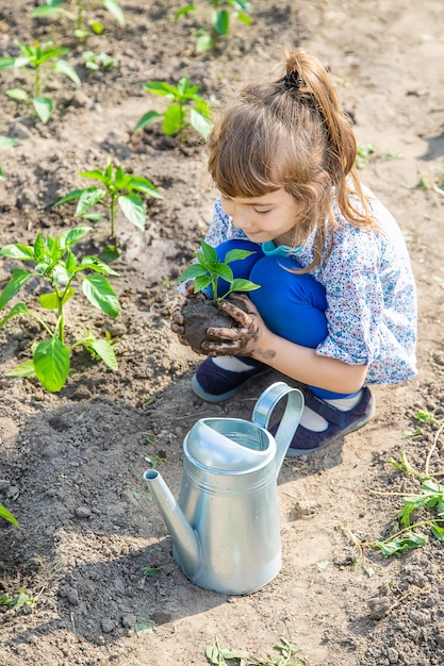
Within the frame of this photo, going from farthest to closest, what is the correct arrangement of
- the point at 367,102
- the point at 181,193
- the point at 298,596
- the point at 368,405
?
the point at 367,102 → the point at 181,193 → the point at 368,405 → the point at 298,596

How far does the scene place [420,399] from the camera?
2.72 metres

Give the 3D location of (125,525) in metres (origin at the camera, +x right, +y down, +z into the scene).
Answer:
(-0.27, 0.53, 2.28)

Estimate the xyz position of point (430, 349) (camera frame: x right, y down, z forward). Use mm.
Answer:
(745, 59, 2934)

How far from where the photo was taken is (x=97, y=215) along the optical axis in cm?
307

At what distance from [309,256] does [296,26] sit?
2585 millimetres

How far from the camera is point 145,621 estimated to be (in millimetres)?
2025

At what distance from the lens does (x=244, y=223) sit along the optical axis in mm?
2240

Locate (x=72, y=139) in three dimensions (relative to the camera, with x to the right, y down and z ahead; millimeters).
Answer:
(-663, -859, 3656)

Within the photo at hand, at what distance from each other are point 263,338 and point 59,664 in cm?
103

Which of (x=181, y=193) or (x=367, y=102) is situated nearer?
(x=181, y=193)

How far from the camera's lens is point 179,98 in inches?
136

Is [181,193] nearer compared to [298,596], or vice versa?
[298,596]

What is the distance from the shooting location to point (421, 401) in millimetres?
2709

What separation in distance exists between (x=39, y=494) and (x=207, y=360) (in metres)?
0.74

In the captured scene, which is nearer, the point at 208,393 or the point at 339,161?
the point at 339,161

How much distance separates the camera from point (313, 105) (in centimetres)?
223

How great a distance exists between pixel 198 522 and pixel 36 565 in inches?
18.2

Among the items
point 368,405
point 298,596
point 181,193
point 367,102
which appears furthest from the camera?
point 367,102

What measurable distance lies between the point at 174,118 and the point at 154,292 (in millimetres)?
891

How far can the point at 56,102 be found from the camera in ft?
12.8

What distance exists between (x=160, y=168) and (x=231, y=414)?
130 cm

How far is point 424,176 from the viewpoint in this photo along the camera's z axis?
3.70 m
